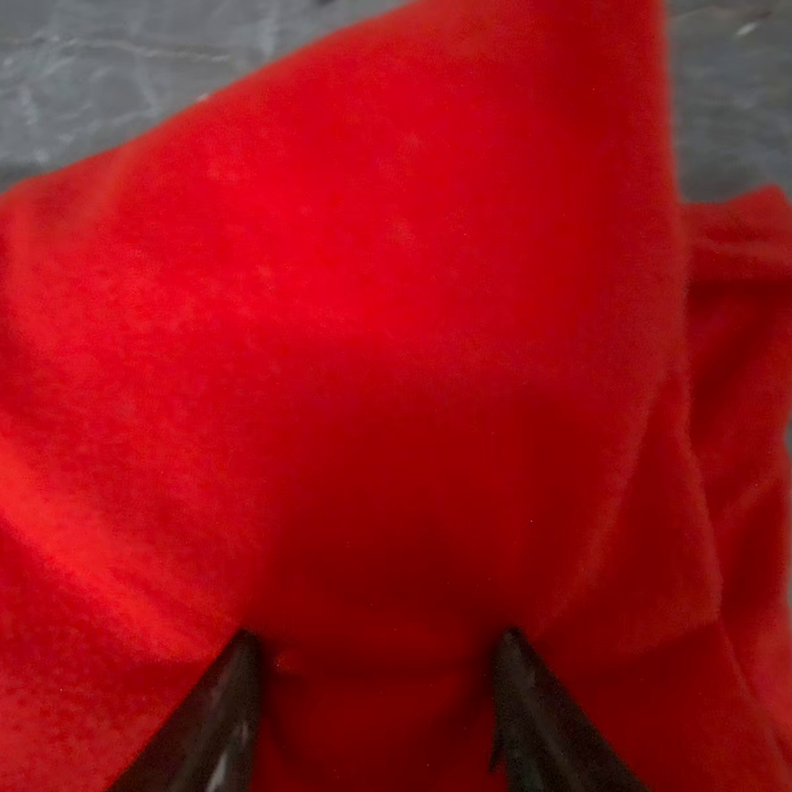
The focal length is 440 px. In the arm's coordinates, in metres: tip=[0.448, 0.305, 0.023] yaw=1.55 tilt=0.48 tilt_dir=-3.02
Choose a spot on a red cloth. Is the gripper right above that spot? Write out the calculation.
Red cloth: at (211, 452)
Spot straight below the gripper: (378, 648)
Error right in the image ≈ -0.033 m
Error up in the image ≈ 0.040 m
Image right, in the arm's axes = (cos(yaw), sin(yaw)) = (cos(1.55), sin(1.55)) = (0.021, 1.000)
Image up, in the arm's axes = (-sin(yaw), cos(yaw)) = (-1.000, 0.021)
Move = error right · image right + error up · image up = -0.033 · (0.021, 1.000) + 0.040 · (-1.000, 0.021) = (-0.041, -0.032) m
Goal = tip + move = (0.448, 0.305) + (-0.041, -0.032) = (0.407, 0.273) m
Length of the move = √((-0.041)² + (-0.032)²) = 0.052 m
Lined up (within 0.02 m)? 0.052 ≥ 0.02, so no
